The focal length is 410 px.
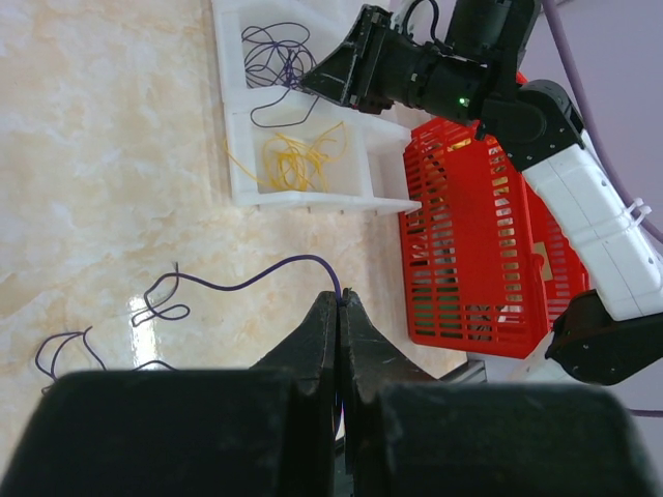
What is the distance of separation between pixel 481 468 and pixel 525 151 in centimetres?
38.5

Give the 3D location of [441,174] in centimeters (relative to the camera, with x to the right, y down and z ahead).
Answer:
(17.5, -12.5, 67.6)

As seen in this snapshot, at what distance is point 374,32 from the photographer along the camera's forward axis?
0.394m

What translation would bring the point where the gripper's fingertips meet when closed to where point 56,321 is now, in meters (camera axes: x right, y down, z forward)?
(-0.233, 0.041, 0.182)

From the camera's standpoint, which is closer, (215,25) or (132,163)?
(132,163)

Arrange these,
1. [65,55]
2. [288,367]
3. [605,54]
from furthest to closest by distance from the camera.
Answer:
[605,54] > [65,55] > [288,367]

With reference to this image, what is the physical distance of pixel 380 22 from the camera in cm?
38.8

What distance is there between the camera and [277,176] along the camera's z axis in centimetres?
52.8

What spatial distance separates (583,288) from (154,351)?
0.745m

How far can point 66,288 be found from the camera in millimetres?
340

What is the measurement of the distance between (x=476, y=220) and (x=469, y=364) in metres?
0.407

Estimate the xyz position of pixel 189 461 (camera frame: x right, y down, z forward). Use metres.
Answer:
(-0.011, 0.016, 0.030)

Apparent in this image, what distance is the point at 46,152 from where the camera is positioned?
0.342m

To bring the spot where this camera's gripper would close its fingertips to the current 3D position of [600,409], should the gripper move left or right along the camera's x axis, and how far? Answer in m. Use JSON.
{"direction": "right", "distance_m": 0.020}

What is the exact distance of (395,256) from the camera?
72.3cm

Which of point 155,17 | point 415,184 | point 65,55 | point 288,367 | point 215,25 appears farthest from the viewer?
point 415,184

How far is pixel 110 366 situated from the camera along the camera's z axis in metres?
0.357

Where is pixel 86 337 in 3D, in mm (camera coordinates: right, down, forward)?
(-216, 76, 346)

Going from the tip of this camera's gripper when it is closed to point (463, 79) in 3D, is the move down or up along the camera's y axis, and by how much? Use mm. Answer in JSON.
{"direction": "up", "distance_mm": 172}

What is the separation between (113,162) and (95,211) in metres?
0.053

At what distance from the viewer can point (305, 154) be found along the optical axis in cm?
57.1

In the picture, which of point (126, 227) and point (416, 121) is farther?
point (416, 121)

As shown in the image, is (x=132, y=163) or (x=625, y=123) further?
(x=625, y=123)

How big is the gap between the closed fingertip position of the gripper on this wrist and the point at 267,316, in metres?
0.362

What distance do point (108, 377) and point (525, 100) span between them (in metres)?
0.386

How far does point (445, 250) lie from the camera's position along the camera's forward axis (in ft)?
2.188

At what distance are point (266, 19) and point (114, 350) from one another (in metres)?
0.421
